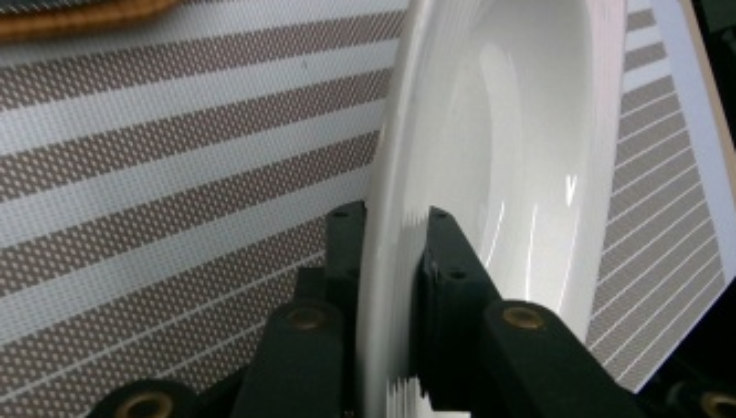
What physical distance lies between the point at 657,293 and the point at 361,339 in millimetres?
278

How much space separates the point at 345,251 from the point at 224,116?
84 mm

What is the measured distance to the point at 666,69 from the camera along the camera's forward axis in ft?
1.08

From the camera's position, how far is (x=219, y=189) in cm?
14.8

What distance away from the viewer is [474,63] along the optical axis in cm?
17.7

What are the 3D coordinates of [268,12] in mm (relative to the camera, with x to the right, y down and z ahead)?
(-35, -69, 167)

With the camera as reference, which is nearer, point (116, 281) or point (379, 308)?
point (379, 308)

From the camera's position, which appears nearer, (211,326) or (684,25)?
(211,326)

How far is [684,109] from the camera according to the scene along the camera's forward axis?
1.101ft

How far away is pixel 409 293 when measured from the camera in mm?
80

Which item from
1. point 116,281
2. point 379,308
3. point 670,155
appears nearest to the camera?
point 379,308

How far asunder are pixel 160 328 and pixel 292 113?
0.268 ft

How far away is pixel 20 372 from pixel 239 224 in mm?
68

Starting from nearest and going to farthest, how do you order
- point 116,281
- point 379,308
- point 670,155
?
point 379,308, point 116,281, point 670,155

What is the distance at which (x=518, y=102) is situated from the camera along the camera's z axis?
18.8cm

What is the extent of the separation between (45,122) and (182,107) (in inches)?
1.46

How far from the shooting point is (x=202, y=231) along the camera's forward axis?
14.3cm

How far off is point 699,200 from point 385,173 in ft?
1.13

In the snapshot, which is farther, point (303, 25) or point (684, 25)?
point (684, 25)

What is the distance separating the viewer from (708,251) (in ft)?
1.09

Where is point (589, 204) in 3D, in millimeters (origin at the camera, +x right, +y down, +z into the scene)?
(88, -2, 197)

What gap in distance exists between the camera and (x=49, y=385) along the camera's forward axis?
0.380 feet

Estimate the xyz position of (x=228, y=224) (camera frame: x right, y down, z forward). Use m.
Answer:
(-0.044, 0.005, 0.148)
